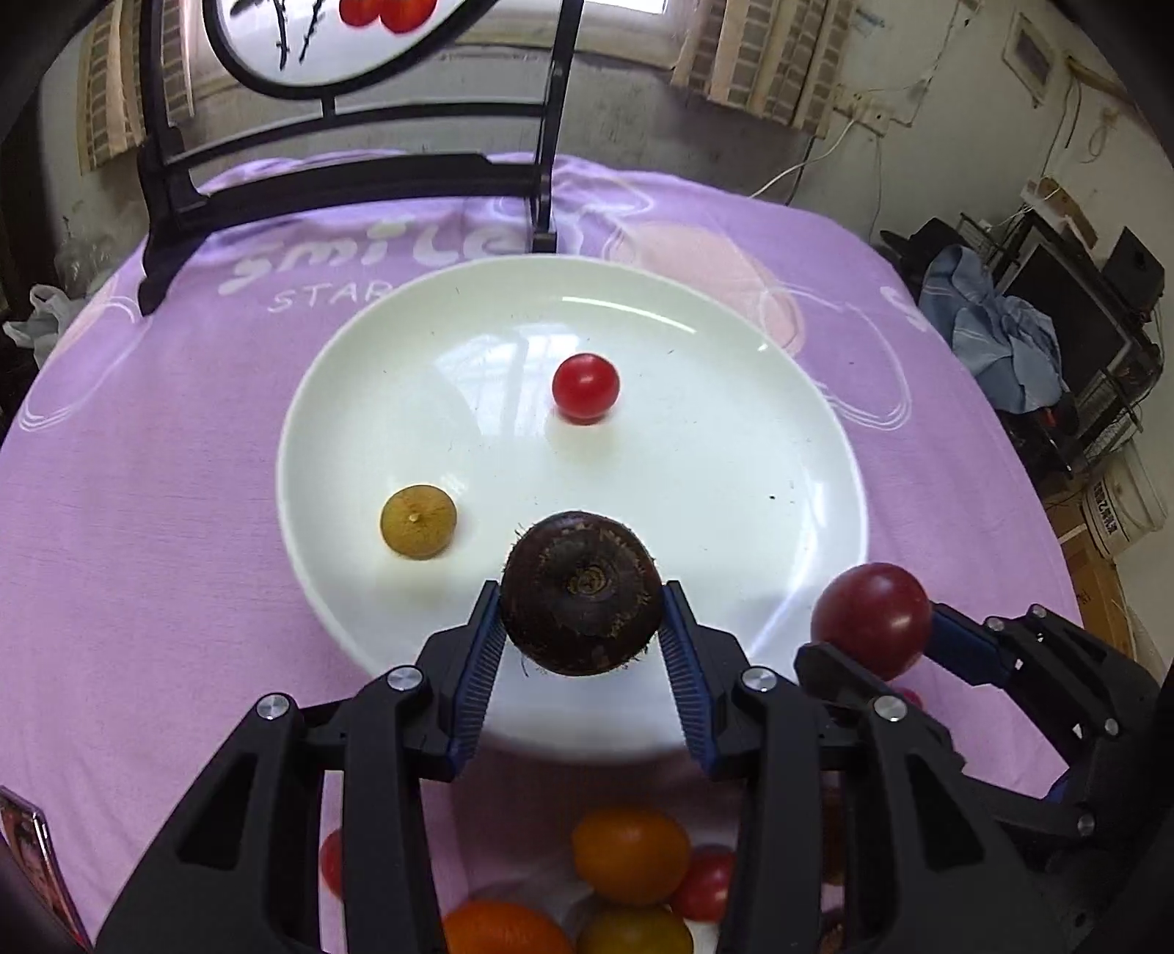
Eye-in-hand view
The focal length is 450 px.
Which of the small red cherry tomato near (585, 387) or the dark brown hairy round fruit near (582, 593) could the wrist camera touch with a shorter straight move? the dark brown hairy round fruit
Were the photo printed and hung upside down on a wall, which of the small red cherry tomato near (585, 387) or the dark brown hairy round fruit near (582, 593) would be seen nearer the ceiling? the dark brown hairy round fruit
